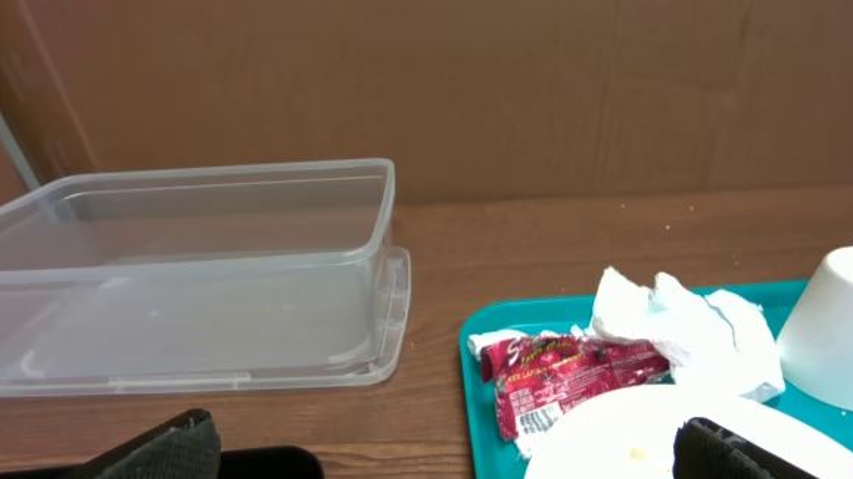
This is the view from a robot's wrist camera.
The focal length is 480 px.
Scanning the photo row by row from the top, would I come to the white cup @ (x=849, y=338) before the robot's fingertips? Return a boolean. True.
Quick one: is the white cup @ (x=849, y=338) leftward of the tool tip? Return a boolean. false
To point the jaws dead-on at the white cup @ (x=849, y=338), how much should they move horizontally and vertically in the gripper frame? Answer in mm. Move the gripper 237 mm right and 89 mm down.
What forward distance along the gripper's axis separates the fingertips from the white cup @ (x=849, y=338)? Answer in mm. That'd be 164 mm.
